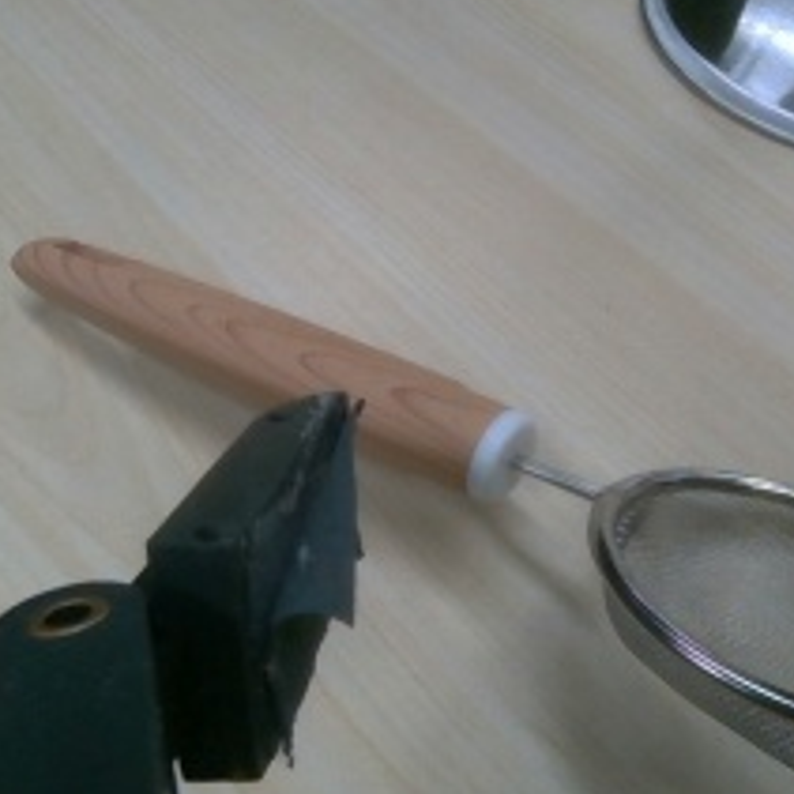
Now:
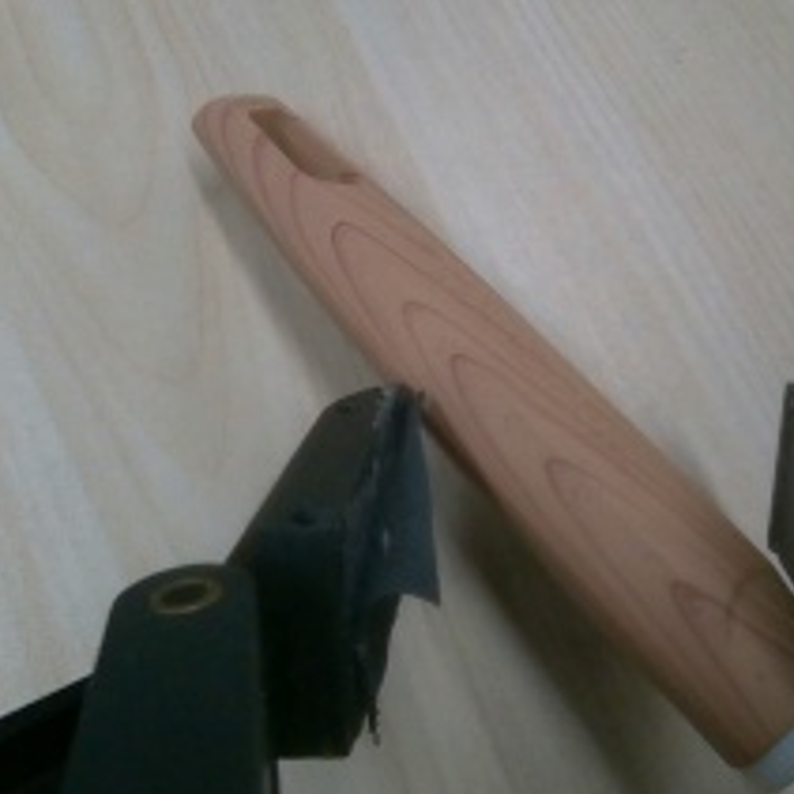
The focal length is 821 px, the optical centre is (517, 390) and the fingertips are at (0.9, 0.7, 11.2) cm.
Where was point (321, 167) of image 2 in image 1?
[110, 261]
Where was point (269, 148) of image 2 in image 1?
[73, 258]
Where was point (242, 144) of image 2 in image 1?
[53, 260]
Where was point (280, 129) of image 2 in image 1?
[76, 248]
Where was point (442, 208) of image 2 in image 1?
[222, 268]
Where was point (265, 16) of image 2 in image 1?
[72, 185]
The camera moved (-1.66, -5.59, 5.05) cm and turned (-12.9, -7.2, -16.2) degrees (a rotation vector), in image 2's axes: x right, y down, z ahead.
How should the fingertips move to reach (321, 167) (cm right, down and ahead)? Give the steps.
Same point in image 1: (110, 261)
Lens distortion: small
Without the rotation = (110, 261) rotated by (12.9, 7.2, 16.2) degrees = (284, -25)
Parallax in y = -25 - 167 = -192 px
Pixels from centre = -25 - 390 = -415 px
Depth = (focal length * move down - pixels from centre * move ahead) / parallax = (821 * (-5.59) - (-415) * 5.05) / (-192) = (-4589.39 - (-2095.75)) / (-192) = -2493.64 / (-192) = 13.0 cm
Right of the camera = (x - centre x) * depth / focal length = (321 - 517) * 13.0 / 821 = -3.1 cm
Down from the camera = (y - centre y) * depth / focal length = (167 - 390) * 13.0 / 821 = -3.5 cm
From the fingertips = (right, down, depth) - fingertips = (-3.1, -3.5, 13.0) - (0.9, 0.7, 11.2) = (-4.0, -4.2, 1.8) cm
Between the fingers? no
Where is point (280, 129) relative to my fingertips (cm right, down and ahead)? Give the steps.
Same point in image 1: (76, 248)
Lens distortion: small
Without the rotation = (76, 248) rotated by (12.9, 7.2, 16.2) degrees = (254, -48)
Parallax in y = -48 - 129 = -177 px
Pixels from centre = -48 - 390 = -438 px
Depth = (focal length * move down - pixels from centre * move ahead) / parallax = (821 * (-5.59) - (-438) * 5.05) / (-177) = (-4589.39 - (-2211.9)) / (-177) = -2377.49 / (-177) = 13.4 cm
Right of the camera = (x - centre x) * depth / focal length = (280 - 517) * 13.4 / 821 = -3.9 cm
Down from the camera = (y - centre y) * depth / focal length = (129 - 390) * 13.4 / 821 = -4.3 cm
From the fingertips = (right, down, depth) - fingertips = (-3.9, -4.3, 13.4) - (0.9, 0.7, 11.2) = (-4.8, -5.0, 2.2) cm
Between the fingers? no
